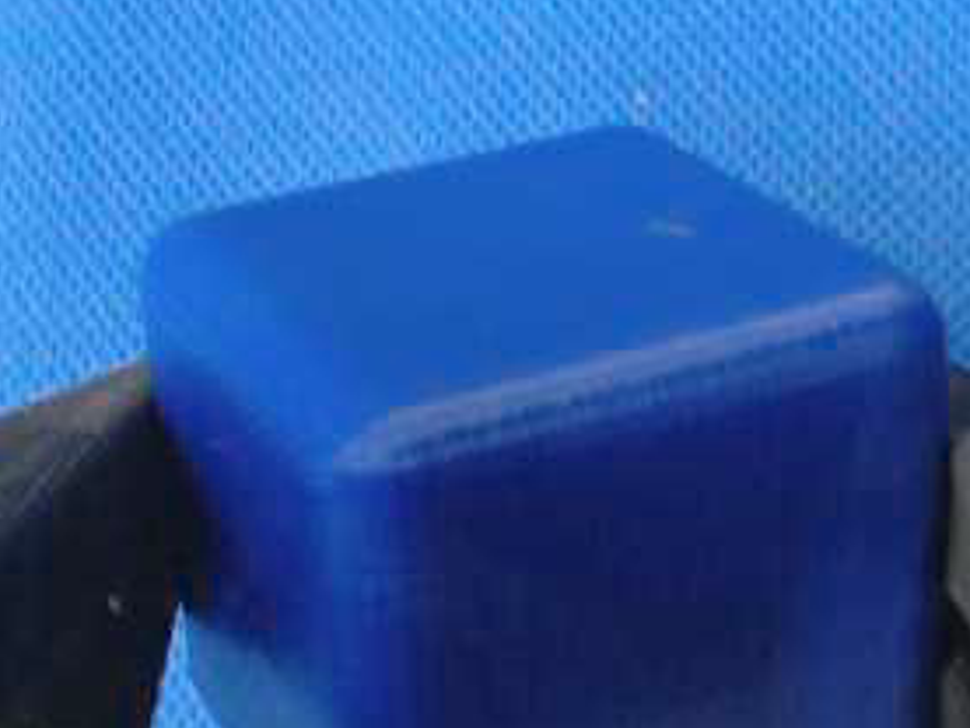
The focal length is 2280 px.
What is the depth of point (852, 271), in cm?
12.7
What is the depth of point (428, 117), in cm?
18.6
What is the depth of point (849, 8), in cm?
18.4
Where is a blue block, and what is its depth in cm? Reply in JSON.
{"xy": [562, 435], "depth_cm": 11.3}
